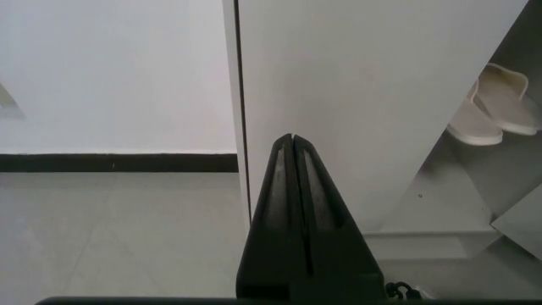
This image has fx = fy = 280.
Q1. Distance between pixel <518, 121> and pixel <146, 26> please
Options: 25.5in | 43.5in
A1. 25.5in

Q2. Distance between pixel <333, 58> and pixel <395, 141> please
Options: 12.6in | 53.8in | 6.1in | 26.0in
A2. 6.1in

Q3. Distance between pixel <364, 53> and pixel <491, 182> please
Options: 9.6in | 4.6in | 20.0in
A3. 20.0in

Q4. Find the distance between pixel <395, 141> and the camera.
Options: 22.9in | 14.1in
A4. 14.1in

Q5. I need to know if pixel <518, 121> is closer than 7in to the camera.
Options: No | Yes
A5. No

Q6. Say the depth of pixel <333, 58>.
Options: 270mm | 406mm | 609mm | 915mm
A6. 270mm

